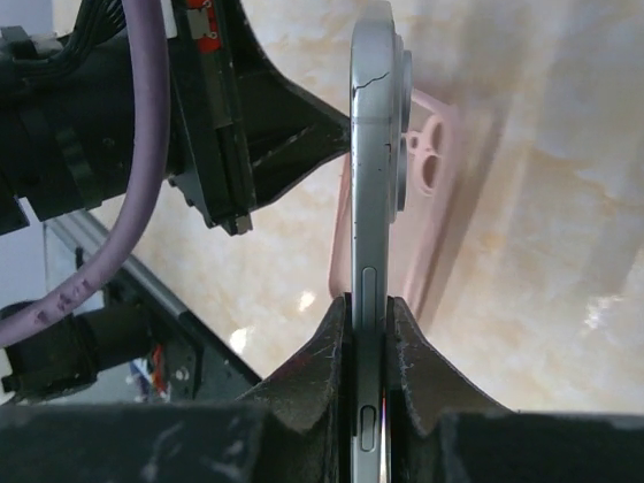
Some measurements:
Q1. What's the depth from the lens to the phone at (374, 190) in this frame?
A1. About 9.7 centimeters.

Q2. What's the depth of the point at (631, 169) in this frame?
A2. About 19.4 centimeters.

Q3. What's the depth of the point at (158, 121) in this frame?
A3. About 13.9 centimeters.

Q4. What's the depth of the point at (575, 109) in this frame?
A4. About 20.6 centimeters.

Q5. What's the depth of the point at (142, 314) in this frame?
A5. About 54.3 centimeters.

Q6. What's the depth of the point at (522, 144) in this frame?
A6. About 22.7 centimeters.

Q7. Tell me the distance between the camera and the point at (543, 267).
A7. Depth: 23.2 centimeters.

